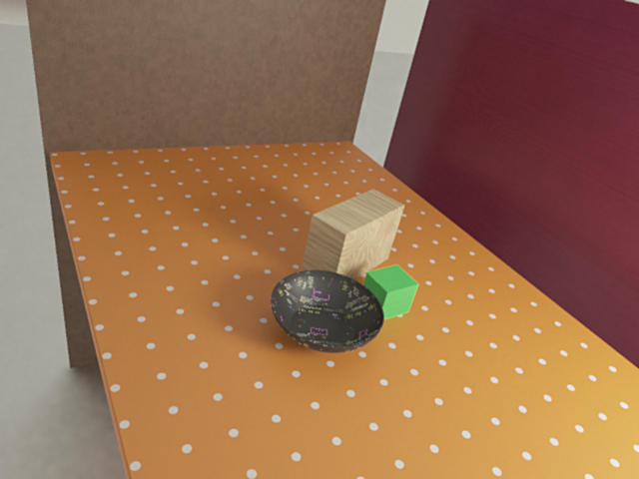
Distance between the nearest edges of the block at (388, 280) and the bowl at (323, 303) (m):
0.011
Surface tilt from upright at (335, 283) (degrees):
32
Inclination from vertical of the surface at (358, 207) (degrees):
90
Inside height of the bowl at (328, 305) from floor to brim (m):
0.043
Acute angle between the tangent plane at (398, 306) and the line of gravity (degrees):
0
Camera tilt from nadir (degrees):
58
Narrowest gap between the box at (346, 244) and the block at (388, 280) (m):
0.039
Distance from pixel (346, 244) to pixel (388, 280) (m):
0.089
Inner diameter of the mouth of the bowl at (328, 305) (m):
0.168
